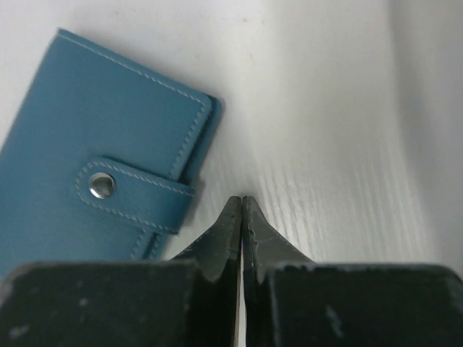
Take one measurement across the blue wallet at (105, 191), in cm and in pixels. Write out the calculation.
True size ~ 7.9 cm
Endpoints: (4, 143), (179, 227)
Size in the image = sqrt((179 - 4)**2 + (227 - 143)**2) = 194 px
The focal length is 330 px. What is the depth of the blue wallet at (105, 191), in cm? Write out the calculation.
Depth = focal length * true size / size in the image = 330 * 7.9 / 194 = 13.4 cm
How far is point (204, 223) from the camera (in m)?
0.15
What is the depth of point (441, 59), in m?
0.16
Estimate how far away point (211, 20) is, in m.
0.15
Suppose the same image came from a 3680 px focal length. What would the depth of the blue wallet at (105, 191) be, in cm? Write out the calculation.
Depth = focal length * true size / size in the image = 3680 * 7.9 / 194 = 149.9 cm
